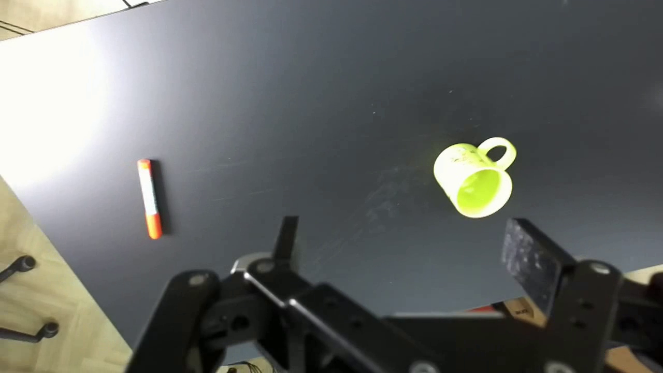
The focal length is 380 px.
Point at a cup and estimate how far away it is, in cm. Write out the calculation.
Location: (484, 192)
Edges: (471, 144), (484, 216)
Size in the image = √((484 − 471)² + (216 − 144)²) = 73 px
True size ≈ 11.7 cm
Distance from the camera = focal length × true size ÷ size in the image = 380 × 11.7 ÷ 73 = 60.9 cm
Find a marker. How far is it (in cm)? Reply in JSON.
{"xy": [153, 219], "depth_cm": 63.8}
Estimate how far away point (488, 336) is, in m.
0.09
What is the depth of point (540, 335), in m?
0.08
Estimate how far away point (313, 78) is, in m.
0.56
